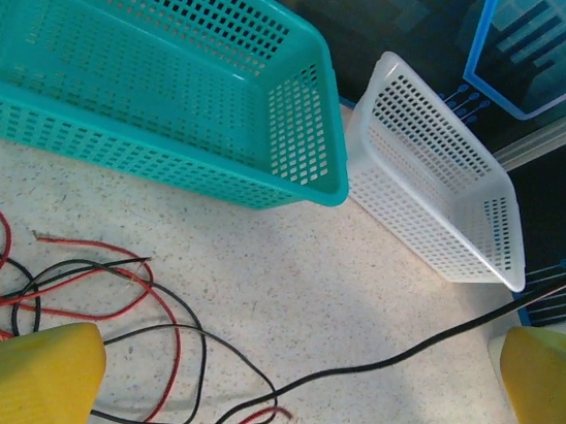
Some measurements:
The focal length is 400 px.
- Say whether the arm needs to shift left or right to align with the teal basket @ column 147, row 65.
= left
